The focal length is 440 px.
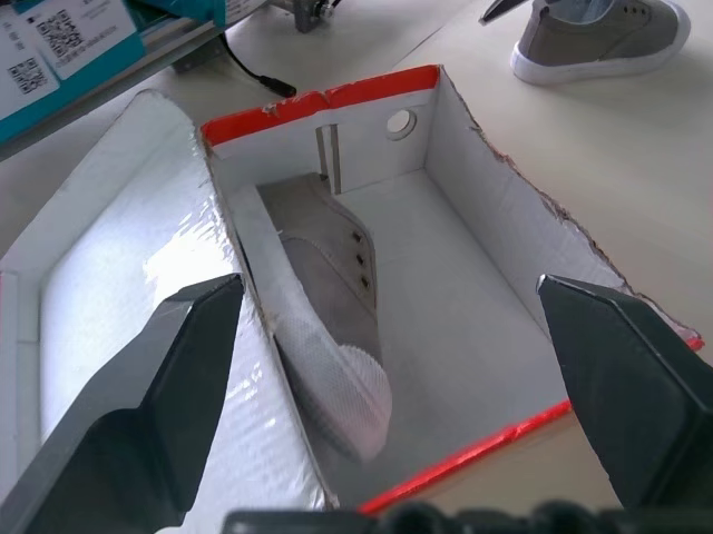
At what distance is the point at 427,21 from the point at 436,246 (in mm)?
258

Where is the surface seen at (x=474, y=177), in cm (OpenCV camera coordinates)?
(6.5, -5.1, 24.1)

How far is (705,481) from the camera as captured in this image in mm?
57

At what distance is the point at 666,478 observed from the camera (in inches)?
2.43

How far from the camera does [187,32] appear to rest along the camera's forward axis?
0.940 ft

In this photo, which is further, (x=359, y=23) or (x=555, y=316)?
(x=359, y=23)

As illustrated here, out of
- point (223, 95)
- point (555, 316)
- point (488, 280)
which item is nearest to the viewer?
point (555, 316)

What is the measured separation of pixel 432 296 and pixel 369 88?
12.0cm

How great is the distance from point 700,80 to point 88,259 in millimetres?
467

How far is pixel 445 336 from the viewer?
0.770 feet

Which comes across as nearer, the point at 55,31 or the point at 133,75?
the point at 55,31

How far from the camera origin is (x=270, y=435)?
0.14 metres

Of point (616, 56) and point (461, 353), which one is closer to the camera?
point (461, 353)

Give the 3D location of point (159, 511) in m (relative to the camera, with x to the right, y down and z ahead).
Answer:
(-0.032, 0.040, 0.071)

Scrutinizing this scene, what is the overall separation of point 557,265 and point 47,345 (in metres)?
0.26

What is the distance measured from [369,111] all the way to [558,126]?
0.17m

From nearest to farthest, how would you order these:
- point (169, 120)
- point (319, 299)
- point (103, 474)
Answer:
point (103, 474)
point (319, 299)
point (169, 120)

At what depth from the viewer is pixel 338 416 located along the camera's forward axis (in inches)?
6.22

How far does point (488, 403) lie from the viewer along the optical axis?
0.706 ft

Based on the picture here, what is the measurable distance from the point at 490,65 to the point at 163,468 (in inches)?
15.44

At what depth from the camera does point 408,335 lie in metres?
0.23

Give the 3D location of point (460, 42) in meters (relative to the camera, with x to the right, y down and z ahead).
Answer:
(0.094, -0.203, 0.387)

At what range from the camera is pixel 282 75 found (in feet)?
1.18
